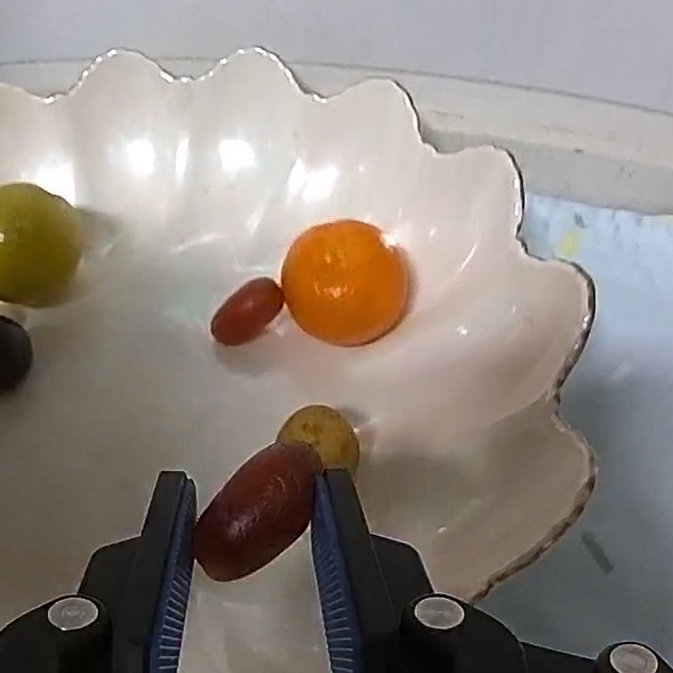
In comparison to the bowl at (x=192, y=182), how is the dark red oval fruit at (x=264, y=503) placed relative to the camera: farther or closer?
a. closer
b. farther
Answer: a
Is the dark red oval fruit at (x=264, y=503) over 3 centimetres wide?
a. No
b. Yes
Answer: a
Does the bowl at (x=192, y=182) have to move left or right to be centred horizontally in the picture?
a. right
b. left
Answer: a
